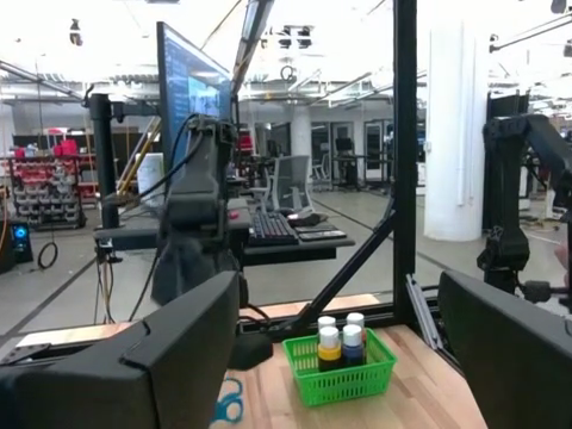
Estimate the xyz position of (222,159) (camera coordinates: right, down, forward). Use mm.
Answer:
(-104, -91, 642)

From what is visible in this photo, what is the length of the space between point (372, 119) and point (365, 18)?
123.9 centimetres

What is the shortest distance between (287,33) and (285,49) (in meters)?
0.184

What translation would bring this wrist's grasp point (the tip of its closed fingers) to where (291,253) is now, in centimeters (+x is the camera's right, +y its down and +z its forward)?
(0.3, 10.2, 110.4)

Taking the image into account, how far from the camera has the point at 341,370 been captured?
1.760 ft

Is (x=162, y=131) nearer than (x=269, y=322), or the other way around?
(x=269, y=322)

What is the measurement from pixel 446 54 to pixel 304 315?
12.597 feet

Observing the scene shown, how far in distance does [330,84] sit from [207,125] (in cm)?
473.2

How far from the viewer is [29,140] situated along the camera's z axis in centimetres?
485.7

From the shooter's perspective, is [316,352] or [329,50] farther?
[329,50]

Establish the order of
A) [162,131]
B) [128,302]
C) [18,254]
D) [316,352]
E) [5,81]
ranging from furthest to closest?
1. [5,81]
2. [18,254]
3. [128,302]
4. [162,131]
5. [316,352]

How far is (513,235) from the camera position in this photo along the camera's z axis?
2.513 feet

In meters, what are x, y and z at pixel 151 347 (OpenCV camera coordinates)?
(-0.022, 0.022, 0.065)

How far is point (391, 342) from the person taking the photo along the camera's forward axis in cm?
70.4

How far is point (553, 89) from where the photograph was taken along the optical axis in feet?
15.281

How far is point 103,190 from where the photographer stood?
115.9 centimetres

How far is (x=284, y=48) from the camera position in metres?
4.919

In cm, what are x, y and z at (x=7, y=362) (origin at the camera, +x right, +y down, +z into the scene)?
(-47.4, 25.4, 67.7)

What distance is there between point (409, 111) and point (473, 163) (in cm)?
368.2

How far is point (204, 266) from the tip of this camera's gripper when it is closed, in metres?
0.321

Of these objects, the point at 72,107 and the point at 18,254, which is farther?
the point at 72,107

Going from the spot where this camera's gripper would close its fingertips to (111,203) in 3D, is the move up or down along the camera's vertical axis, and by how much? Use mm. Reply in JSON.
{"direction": "up", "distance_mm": 52}

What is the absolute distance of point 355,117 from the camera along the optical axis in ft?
16.979

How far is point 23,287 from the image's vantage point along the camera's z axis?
3582 millimetres

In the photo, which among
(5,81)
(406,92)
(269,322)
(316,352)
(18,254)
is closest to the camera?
(316,352)

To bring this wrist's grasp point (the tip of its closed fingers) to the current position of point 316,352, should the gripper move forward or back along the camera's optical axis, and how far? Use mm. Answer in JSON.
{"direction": "forward", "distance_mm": 499}

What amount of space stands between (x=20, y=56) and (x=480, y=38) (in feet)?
16.843
